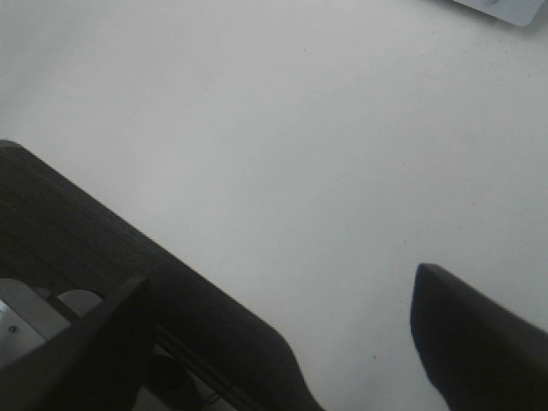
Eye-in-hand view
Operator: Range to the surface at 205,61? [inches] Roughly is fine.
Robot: 16 inches
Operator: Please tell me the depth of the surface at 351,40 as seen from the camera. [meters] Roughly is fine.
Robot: 0.40 meters
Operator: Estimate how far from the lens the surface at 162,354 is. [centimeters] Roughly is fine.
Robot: 32 centimeters
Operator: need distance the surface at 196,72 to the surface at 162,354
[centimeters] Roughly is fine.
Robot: 25 centimeters
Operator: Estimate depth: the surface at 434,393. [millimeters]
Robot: 104 millimeters
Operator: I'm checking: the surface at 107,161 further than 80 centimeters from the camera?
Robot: no
